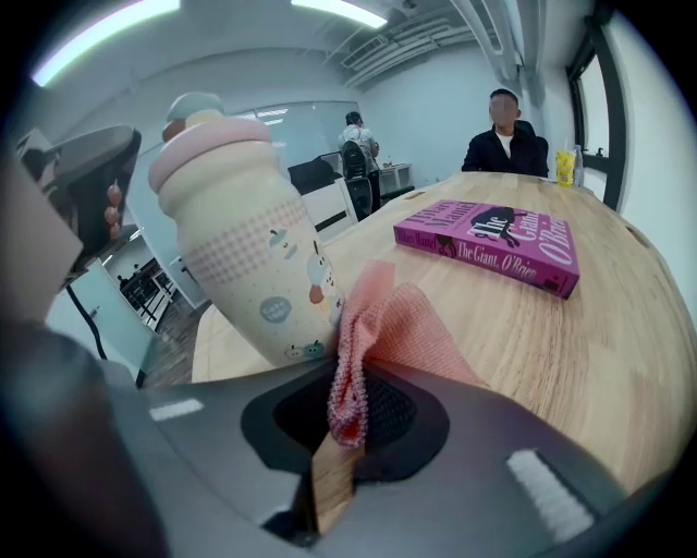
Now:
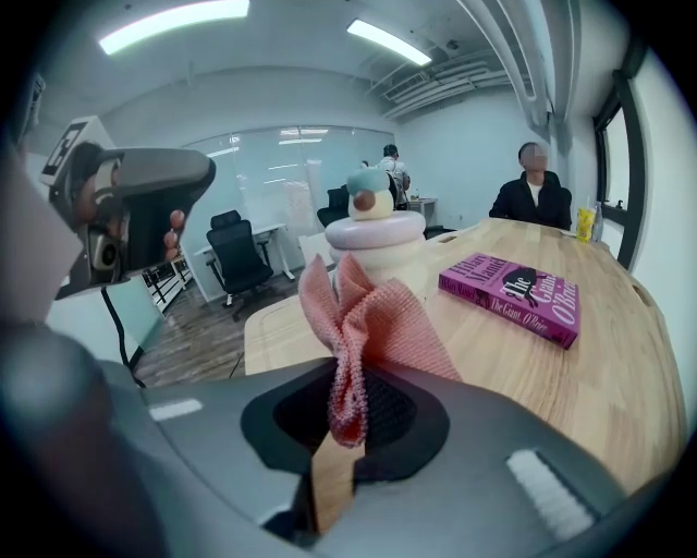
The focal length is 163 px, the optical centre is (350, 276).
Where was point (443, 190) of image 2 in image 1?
[414, 152]
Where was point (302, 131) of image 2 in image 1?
[259, 114]
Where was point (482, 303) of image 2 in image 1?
[447, 251]
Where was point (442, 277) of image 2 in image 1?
[398, 229]
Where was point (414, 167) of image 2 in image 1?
[380, 132]
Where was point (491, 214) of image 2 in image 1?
[463, 169]
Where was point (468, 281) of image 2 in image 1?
[428, 228]
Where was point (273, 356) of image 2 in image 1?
[215, 347]
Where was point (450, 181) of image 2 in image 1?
[421, 144]
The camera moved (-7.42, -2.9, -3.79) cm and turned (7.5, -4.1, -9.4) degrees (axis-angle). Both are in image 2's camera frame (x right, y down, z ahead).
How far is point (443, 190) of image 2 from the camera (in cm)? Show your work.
In image 1: (414, 152)
Lens distortion: too large to triangulate
Estimated depth ≈ 283.7 cm
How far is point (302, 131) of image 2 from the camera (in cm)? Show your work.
In image 1: (259, 114)
Lens distortion: too large to triangulate
Estimated depth ≈ 214.1 cm
